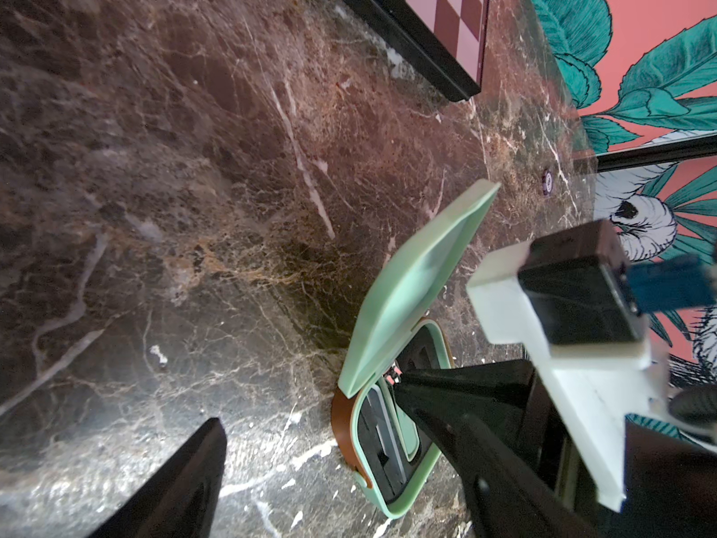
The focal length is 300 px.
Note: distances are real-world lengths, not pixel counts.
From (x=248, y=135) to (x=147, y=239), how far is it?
0.221 ft

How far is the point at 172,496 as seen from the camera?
66mm

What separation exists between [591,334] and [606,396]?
0.111ft

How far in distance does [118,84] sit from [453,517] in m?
0.40

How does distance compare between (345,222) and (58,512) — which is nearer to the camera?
(58,512)

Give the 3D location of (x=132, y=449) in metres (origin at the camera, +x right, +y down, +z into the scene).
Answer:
(-0.093, 0.069, 0.119)

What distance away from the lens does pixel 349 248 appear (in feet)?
0.65

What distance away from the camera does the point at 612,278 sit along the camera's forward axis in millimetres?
91

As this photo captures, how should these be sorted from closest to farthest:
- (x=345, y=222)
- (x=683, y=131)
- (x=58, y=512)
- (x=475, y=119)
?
1. (x=58, y=512)
2. (x=345, y=222)
3. (x=475, y=119)
4. (x=683, y=131)

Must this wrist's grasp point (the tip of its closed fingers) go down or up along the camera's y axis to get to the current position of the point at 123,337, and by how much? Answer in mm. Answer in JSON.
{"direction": "up", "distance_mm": 22}

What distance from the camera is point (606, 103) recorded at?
1.980 feet

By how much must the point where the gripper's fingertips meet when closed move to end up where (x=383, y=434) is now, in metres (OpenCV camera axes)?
(0.022, 0.054, 0.108)

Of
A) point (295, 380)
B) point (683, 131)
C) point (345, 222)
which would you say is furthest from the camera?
point (683, 131)

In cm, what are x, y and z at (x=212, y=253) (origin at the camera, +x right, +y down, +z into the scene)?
(-6.9, -0.7, 13.8)

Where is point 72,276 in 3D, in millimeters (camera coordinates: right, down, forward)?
(-105, 3, 104)

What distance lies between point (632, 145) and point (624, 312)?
85.6 cm

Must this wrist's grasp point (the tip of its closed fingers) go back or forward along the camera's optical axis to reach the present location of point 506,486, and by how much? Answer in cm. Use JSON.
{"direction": "back", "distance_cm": 2.4}

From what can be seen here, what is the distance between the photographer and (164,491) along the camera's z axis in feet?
0.21

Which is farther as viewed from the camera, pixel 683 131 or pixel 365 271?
pixel 683 131

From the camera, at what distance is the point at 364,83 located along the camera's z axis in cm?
20.3

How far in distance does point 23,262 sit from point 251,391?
103 mm

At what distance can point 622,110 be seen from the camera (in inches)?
24.30

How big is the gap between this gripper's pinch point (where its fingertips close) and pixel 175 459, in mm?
46

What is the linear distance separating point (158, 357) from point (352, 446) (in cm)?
11.7

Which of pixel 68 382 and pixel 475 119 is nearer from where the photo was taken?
pixel 68 382

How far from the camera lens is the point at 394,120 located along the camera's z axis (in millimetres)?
226

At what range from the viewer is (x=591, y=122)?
2.153 feet
